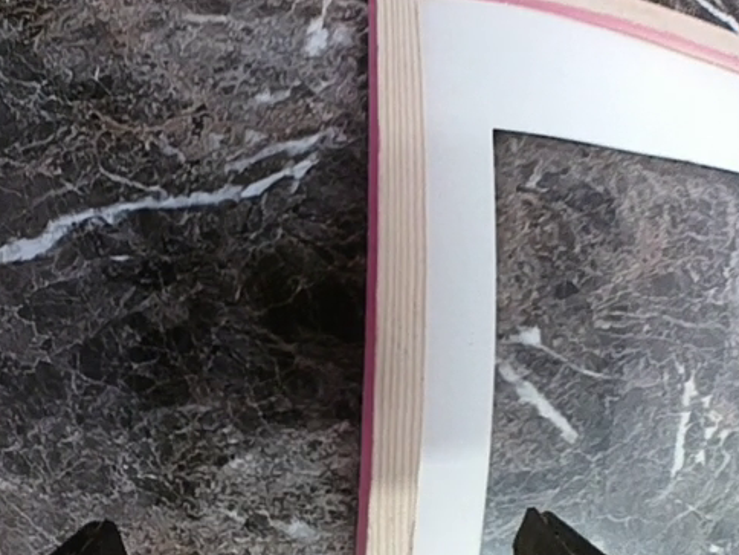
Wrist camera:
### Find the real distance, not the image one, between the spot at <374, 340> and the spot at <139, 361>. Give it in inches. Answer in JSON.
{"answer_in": 2.9}

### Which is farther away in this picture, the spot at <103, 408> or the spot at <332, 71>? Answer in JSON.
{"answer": "spot at <332, 71>"}

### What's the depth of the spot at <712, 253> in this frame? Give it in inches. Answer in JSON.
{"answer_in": 7.5}

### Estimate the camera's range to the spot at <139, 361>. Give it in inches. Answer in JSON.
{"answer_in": 6.0}

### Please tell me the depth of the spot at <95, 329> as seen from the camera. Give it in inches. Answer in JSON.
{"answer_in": 5.9}

